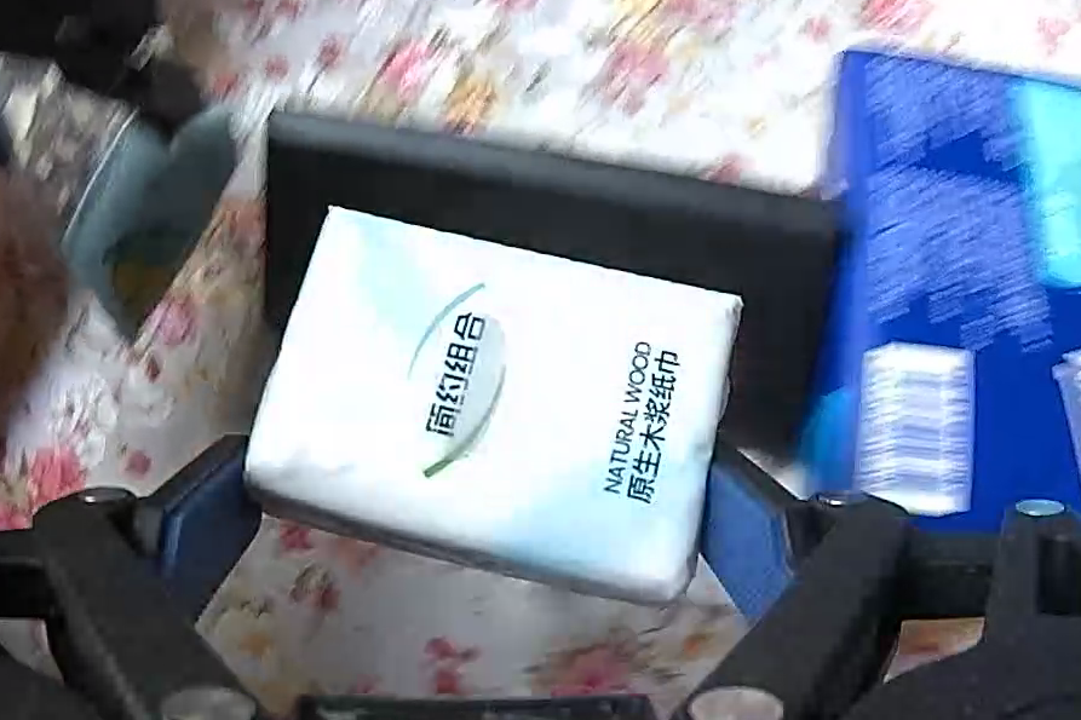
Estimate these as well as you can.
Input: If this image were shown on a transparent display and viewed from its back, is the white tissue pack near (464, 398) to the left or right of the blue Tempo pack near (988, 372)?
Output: Right
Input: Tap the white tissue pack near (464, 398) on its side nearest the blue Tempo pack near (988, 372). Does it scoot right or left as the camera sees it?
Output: Left
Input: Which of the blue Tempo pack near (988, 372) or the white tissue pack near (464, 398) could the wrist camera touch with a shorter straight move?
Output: The white tissue pack
